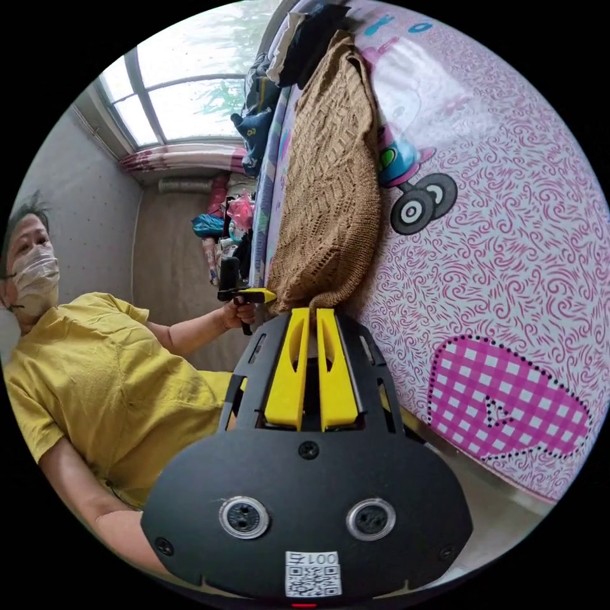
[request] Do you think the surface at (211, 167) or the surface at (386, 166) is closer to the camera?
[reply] surface at (386, 166)
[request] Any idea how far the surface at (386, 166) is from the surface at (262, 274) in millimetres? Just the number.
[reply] 1034
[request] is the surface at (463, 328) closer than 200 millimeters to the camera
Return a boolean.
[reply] True
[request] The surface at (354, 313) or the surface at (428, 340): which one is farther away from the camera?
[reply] surface at (354, 313)
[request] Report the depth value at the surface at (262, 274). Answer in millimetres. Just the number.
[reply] 1118
